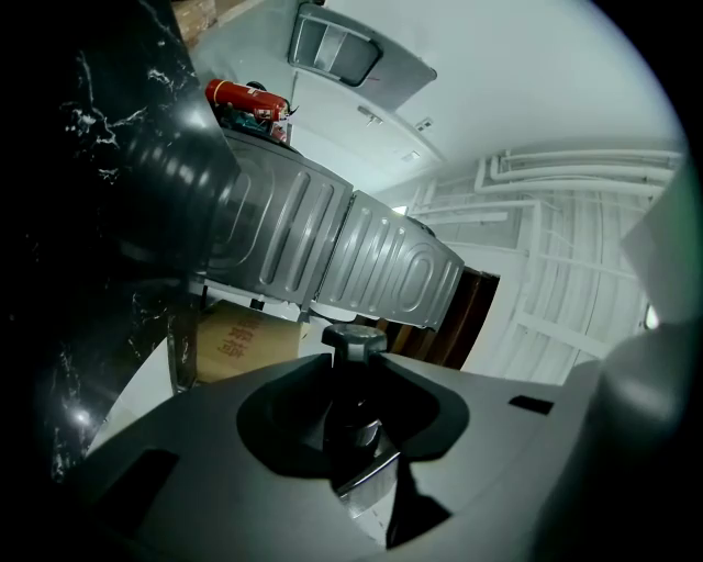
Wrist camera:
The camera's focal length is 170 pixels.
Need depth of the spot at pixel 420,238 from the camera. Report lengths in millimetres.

749 millimetres

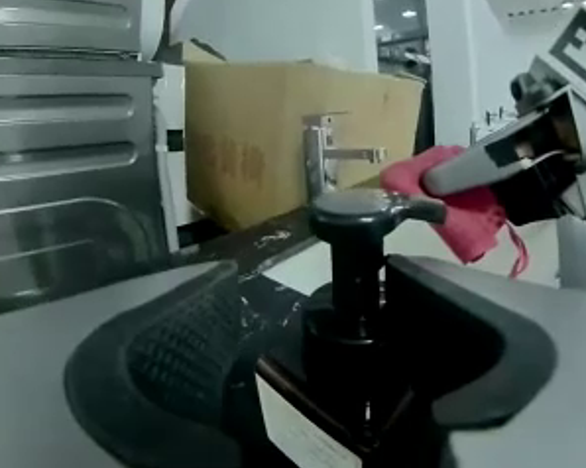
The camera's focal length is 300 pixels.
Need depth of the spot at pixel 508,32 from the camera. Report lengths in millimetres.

3528 millimetres

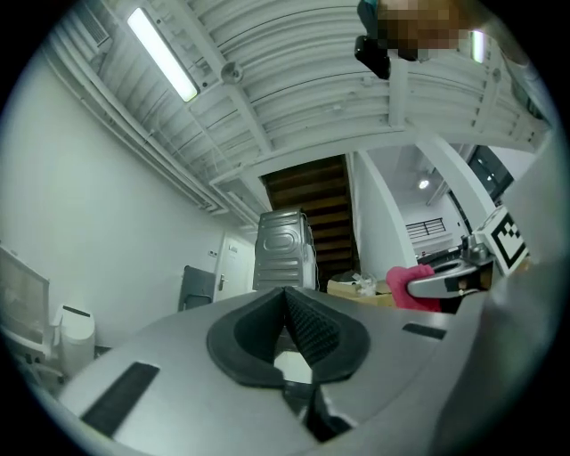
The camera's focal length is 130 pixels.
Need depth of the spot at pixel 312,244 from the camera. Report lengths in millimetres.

1601 millimetres

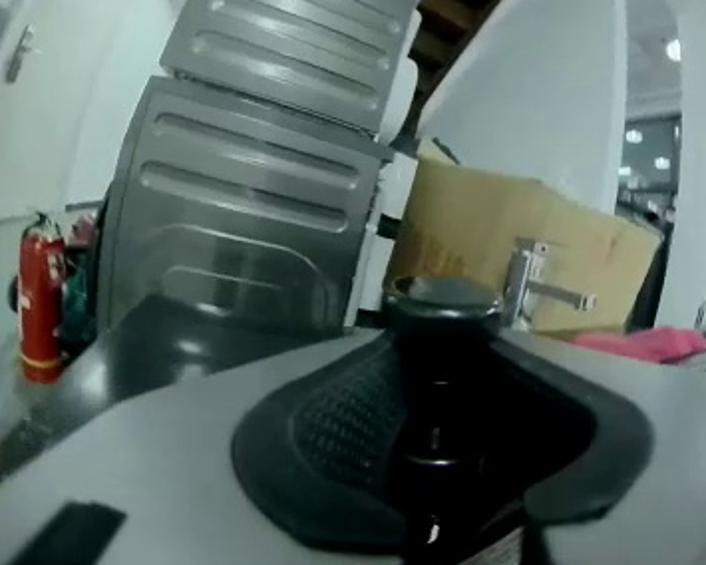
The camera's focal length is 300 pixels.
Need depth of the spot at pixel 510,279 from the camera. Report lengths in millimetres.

438 millimetres

